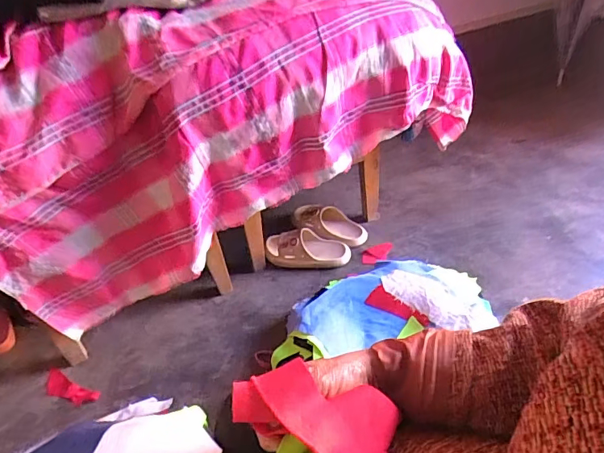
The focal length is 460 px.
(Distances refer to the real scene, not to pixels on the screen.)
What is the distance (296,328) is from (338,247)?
293 mm

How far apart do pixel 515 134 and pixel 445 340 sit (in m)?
1.319

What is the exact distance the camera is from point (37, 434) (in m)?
0.936

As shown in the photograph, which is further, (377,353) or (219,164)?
(219,164)

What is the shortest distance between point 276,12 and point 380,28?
0.193 metres

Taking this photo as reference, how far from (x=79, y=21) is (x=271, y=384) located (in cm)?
67.5

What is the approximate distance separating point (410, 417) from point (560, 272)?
862 millimetres

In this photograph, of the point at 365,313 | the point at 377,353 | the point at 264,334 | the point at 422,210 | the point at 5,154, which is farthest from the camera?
the point at 422,210

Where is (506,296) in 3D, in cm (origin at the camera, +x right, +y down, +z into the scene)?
(47.4, 16.2, 104.8)

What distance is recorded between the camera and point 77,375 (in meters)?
1.002

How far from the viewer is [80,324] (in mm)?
958

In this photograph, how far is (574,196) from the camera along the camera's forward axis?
1.268 m

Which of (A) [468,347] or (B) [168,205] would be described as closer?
(A) [468,347]

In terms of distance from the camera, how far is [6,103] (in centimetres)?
74.2

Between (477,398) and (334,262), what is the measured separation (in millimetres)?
779

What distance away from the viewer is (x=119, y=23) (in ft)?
2.457

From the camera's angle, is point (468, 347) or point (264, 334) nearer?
point (468, 347)

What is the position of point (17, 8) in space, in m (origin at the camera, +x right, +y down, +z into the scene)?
(-0.428, -0.330, 0.731)

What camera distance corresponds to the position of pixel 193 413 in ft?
1.603

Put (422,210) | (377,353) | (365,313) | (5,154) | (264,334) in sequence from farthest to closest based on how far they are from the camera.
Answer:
1. (422,210)
2. (264,334)
3. (365,313)
4. (5,154)
5. (377,353)

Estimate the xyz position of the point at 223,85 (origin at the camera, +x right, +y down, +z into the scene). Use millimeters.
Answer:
(-125, -229, 761)

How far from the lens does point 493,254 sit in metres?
1.152

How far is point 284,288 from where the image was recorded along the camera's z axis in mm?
1152
